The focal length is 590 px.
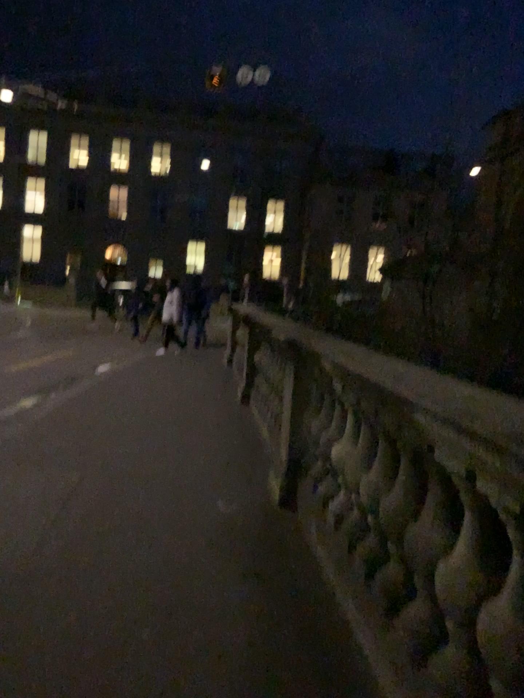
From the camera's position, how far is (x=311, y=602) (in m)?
2.60

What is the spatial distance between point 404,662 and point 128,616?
3.82 ft

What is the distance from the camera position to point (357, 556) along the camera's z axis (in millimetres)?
2477

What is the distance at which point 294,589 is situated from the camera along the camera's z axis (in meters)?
2.71

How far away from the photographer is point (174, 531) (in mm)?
3324

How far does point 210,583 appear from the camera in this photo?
273 centimetres

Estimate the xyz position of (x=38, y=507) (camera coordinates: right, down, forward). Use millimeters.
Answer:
(-1378, 1027, 3623)

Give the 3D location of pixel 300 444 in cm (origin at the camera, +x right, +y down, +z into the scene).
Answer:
(24, 63, 360)

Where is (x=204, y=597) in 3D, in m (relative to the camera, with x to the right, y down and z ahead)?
(-0.25, 1.14, 2.60)

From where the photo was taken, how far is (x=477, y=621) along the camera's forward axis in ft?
4.51

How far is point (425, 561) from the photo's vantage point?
72.7 inches

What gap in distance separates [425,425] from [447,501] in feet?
1.25

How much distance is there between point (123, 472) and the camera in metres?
4.34

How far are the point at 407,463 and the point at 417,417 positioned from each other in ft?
2.04

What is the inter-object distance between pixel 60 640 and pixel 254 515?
1568mm

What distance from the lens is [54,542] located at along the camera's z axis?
3125 mm
